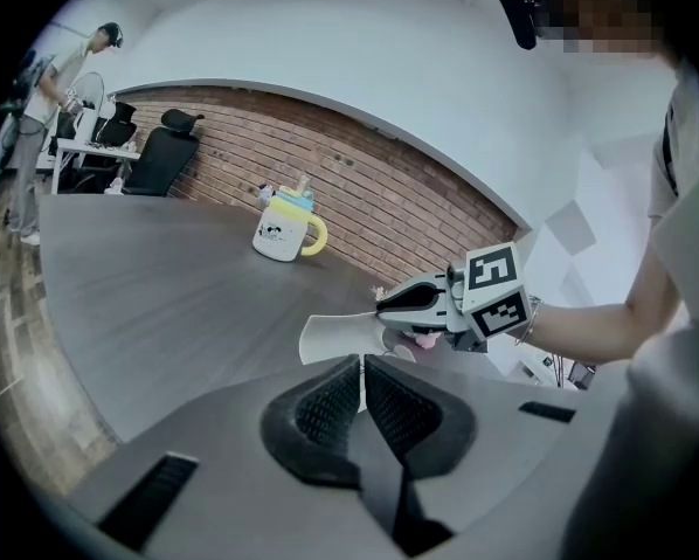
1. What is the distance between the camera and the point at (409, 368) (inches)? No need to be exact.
3in.
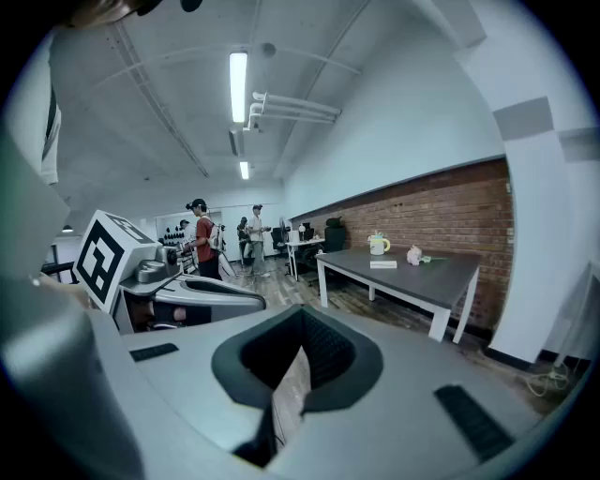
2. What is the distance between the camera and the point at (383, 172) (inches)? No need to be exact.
53in.
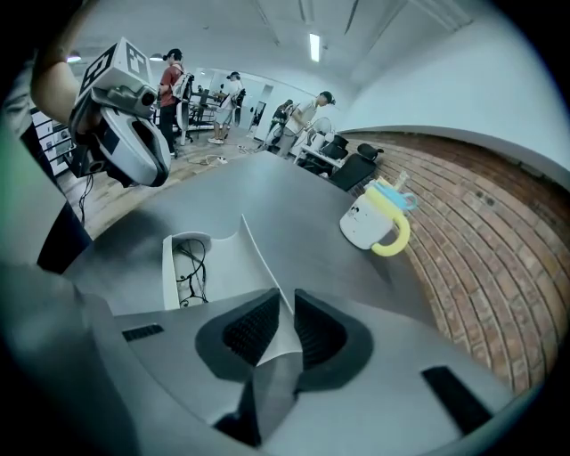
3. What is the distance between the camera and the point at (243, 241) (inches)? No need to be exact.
8in.
